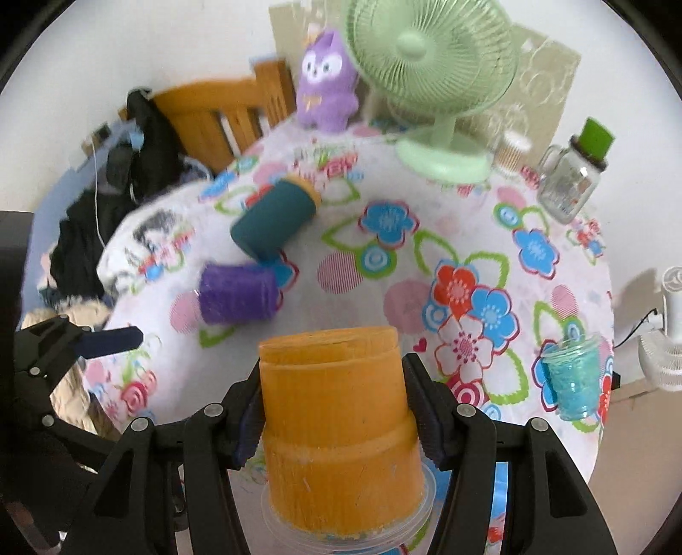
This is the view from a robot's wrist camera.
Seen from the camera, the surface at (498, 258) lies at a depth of 293 millimeters.
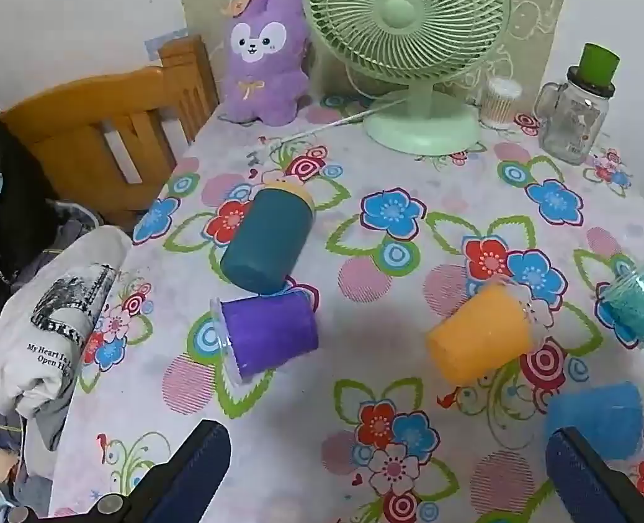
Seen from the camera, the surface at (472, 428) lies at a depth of 278 millimeters.
